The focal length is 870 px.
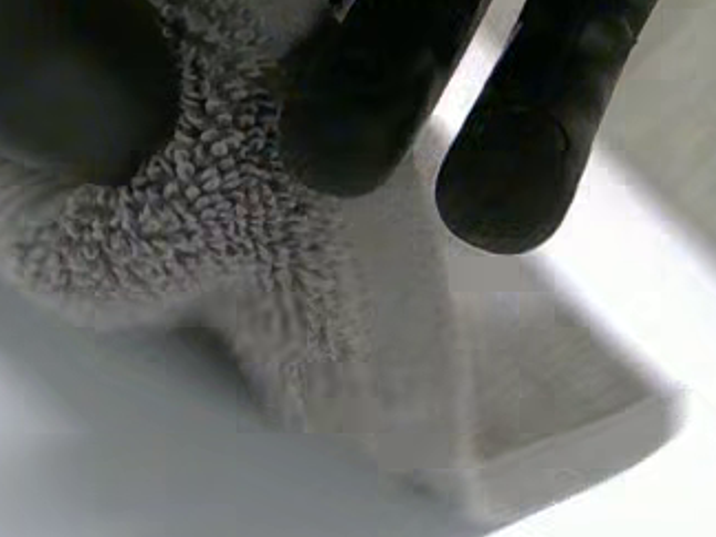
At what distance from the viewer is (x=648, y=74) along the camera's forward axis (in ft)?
2.08

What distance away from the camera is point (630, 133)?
0.65m

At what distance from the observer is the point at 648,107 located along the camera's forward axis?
2.091 feet

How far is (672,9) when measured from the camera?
0.62m

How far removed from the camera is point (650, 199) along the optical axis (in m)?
0.64

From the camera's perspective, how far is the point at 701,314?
0.54 metres

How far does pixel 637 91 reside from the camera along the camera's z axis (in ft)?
2.10

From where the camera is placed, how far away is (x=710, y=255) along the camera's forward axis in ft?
2.03

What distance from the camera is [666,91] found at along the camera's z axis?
63.0cm
